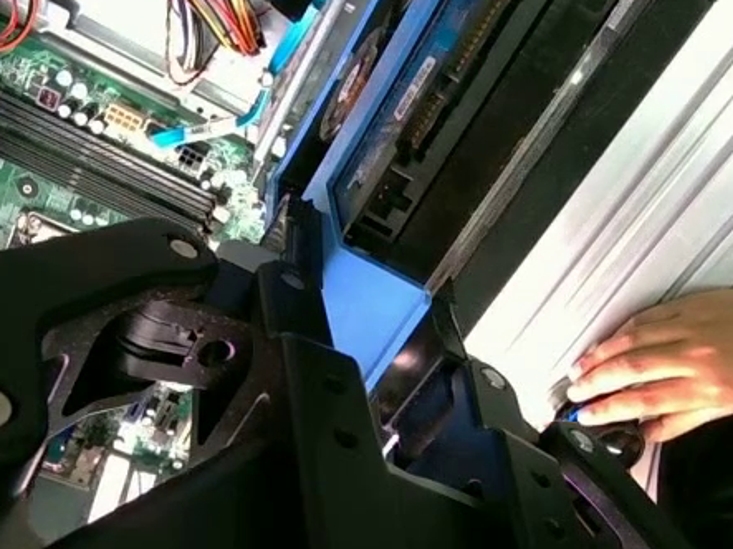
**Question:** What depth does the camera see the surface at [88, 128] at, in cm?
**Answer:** Roughly 35.6 centimeters

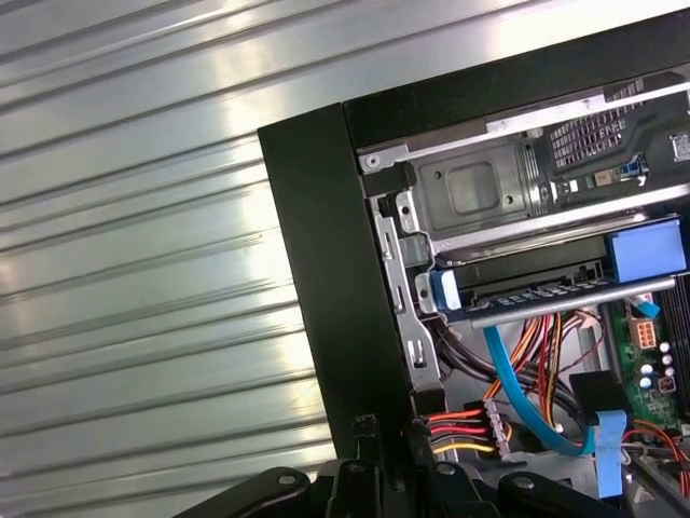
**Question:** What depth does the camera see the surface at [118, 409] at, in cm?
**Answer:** Roughly 38.4 centimeters

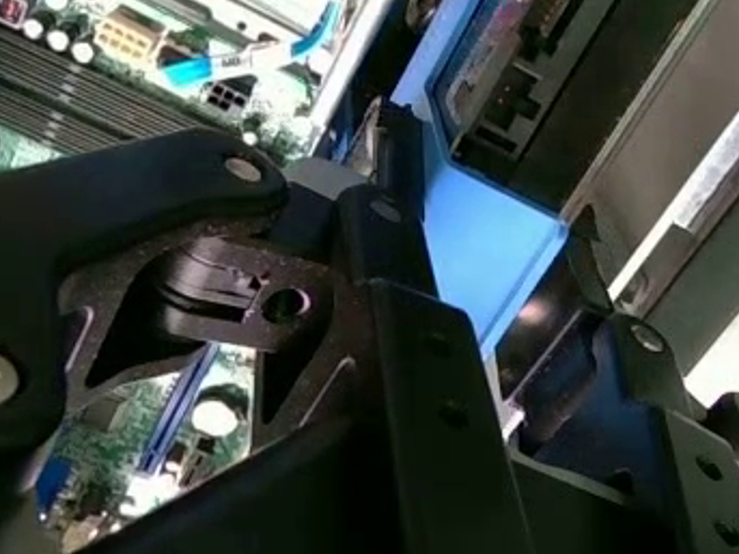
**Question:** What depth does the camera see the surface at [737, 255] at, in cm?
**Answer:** Roughly 18.2 centimeters

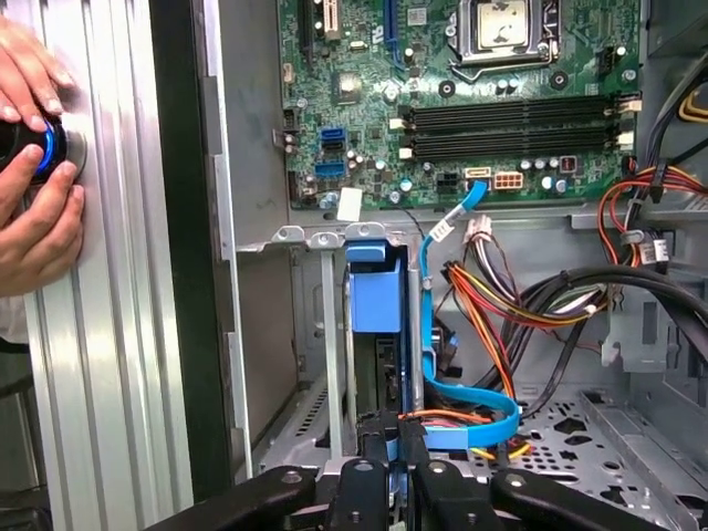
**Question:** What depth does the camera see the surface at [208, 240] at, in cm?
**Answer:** Roughly 18.7 centimeters

